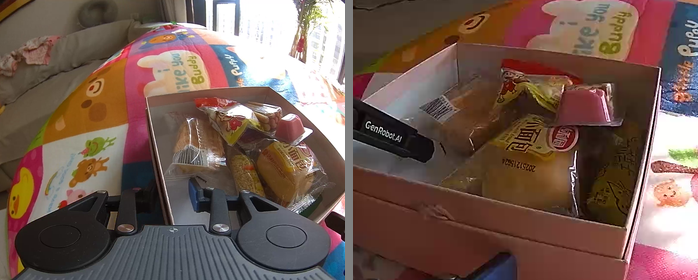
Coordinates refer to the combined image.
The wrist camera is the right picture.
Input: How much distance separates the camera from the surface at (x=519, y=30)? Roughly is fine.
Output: Approximately 46 cm.
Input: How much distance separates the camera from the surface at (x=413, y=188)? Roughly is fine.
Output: Approximately 15 cm.
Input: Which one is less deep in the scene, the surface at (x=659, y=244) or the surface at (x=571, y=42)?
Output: The surface at (x=659, y=244).
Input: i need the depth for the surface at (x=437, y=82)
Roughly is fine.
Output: Approximately 32 cm.
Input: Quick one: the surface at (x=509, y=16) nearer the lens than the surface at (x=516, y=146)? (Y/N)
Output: N.
